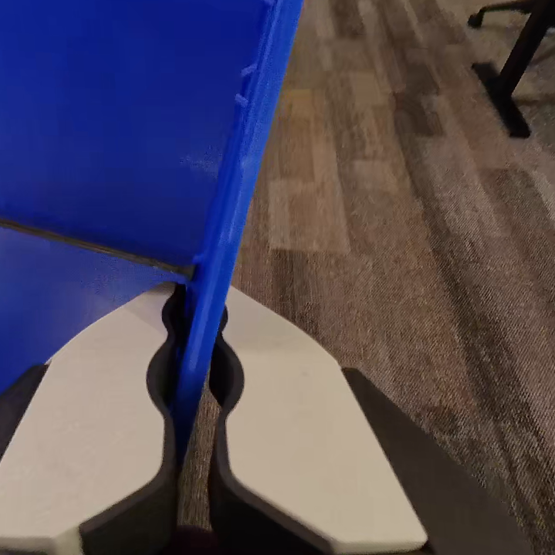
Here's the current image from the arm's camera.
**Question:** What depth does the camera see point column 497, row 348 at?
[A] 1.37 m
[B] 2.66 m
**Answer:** [A]

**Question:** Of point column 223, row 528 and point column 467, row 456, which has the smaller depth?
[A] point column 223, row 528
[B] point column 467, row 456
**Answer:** [A]

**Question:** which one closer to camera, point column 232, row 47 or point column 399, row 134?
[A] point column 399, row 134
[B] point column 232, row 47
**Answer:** [B]

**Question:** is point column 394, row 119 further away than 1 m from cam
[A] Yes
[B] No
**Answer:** [A]

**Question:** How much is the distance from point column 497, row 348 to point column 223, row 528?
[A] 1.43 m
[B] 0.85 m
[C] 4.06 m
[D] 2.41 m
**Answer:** [A]

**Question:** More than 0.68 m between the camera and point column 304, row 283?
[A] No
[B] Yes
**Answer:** [B]

